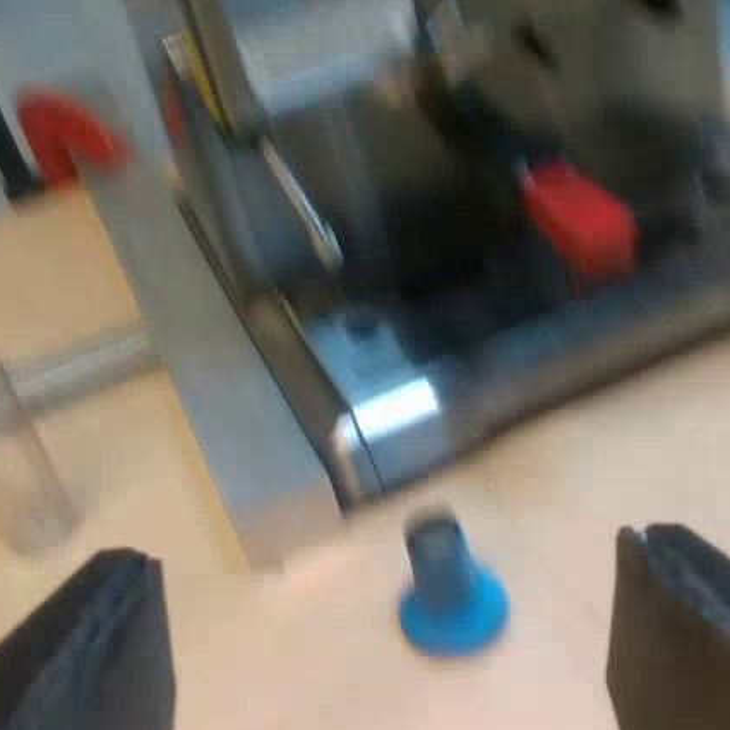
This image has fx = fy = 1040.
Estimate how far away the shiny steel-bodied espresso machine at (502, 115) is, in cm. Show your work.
Real size ≈ 31.9 cm
Endpoints: (201, 252), (715, 19)
Size in the image = √((715 − 201)² + (252 − 19)²) = 564 px
Distance = focal length × real size ÷ size in the image = 1040 × 31.9 ÷ 564 = 58.8 cm
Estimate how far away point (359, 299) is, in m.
0.577
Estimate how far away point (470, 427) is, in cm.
52.9
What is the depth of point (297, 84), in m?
0.401
